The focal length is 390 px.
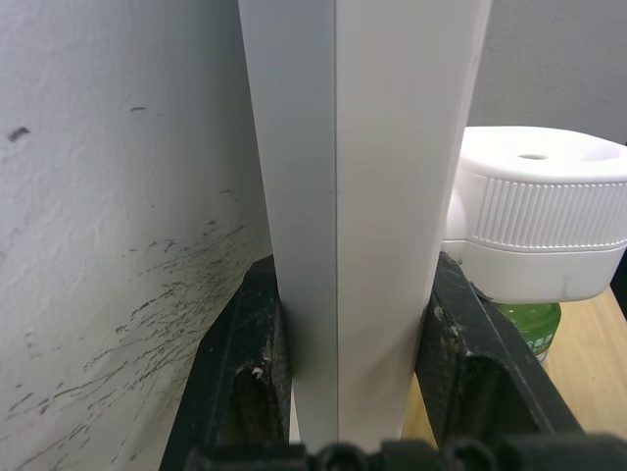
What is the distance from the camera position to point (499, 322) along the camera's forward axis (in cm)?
6.4

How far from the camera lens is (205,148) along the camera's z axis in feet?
0.275

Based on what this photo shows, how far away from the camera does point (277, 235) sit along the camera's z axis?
66mm

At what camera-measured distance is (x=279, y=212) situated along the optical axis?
63 mm

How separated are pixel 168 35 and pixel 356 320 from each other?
0.062 meters

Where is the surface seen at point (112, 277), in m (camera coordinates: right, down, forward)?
(-0.039, 0.008, 0.074)

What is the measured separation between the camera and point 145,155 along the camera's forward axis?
73 mm

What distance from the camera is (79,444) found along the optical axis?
0.078m

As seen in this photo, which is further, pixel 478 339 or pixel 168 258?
pixel 168 258

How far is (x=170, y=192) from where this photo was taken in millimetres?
80

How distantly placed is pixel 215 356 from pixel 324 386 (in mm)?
28

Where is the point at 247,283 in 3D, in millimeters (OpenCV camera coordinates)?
(-13, 10, 78)

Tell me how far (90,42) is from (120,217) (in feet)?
0.097

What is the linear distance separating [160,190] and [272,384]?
44mm

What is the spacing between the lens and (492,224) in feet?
0.282

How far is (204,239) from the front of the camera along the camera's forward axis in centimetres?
9.3

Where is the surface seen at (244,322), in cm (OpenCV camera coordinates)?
(-1.2, 1.5, 6.8)

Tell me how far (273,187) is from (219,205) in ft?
0.120

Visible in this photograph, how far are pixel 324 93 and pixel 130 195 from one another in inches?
1.72
